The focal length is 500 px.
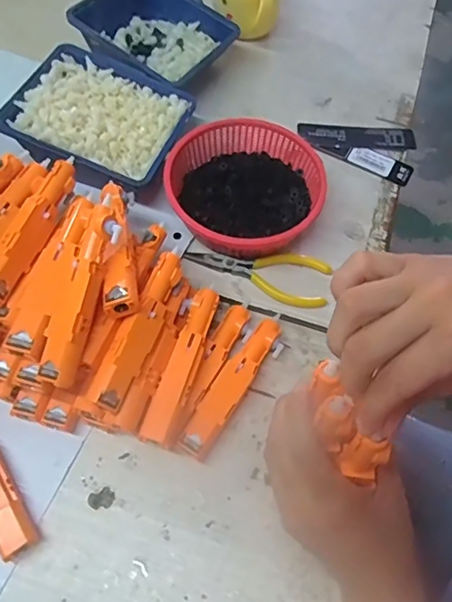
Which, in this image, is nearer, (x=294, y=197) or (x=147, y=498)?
(x=147, y=498)

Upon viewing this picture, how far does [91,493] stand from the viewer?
0.362m

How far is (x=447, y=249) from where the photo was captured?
132.6 centimetres

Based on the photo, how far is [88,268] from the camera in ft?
1.086

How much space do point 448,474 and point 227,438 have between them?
26.0 cm

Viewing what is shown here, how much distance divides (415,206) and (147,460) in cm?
119.5

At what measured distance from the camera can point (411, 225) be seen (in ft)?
4.395

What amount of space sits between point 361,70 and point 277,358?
1.228 feet

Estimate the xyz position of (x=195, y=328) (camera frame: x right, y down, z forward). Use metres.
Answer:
(-0.022, 0.020, 0.382)

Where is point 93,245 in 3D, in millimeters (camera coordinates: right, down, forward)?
(-87, -37, 337)

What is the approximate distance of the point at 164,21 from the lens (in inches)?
21.40

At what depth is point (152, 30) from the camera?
0.529 metres

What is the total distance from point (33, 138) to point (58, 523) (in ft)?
0.972

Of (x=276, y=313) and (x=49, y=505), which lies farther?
(x=276, y=313)

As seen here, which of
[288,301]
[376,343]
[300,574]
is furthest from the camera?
[288,301]

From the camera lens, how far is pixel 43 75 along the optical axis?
444 mm

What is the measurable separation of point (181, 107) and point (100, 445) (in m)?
0.301

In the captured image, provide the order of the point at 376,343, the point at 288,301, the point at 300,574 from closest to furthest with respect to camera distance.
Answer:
the point at 376,343 < the point at 300,574 < the point at 288,301

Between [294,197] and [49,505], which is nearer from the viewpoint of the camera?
[49,505]

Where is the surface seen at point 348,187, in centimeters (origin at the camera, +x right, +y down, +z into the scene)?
(12.0, -11.2, 48.5)

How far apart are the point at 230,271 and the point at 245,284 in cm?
1.7

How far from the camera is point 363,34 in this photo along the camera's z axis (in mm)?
602

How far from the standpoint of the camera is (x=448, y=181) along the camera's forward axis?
1394 millimetres
